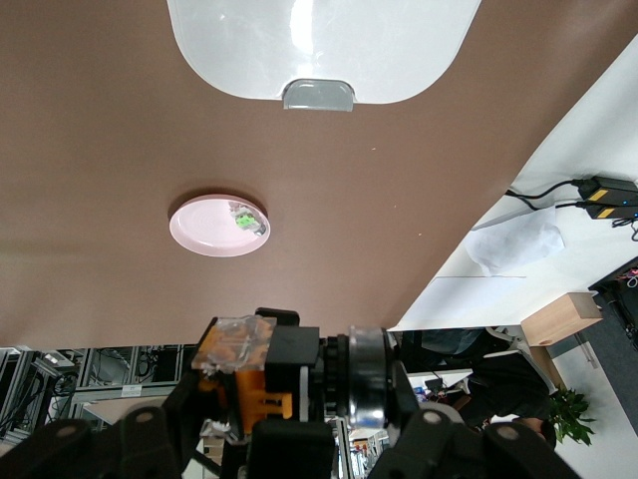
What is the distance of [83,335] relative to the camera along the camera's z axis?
107.6cm

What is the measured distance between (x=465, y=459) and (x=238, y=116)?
0.509 meters

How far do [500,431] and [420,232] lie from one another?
28.90 inches

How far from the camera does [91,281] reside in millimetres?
841

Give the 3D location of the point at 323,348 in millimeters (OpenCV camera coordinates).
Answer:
(0, 36, 133)

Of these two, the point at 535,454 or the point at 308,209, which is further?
the point at 308,209

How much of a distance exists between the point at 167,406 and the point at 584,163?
81.9cm

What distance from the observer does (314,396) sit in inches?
4.74

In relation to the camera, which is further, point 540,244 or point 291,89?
point 540,244

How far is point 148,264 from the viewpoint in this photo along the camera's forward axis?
81.0 cm

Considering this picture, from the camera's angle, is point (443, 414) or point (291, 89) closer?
point (443, 414)

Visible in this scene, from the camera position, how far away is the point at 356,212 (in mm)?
736

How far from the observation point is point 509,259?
972 millimetres

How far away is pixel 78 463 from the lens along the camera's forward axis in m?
0.099

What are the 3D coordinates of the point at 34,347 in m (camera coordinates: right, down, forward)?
(-0.830, 0.300, 1.104)

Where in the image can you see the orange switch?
[254,391]

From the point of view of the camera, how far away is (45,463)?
3.59 inches

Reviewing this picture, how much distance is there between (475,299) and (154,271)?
3.023 ft
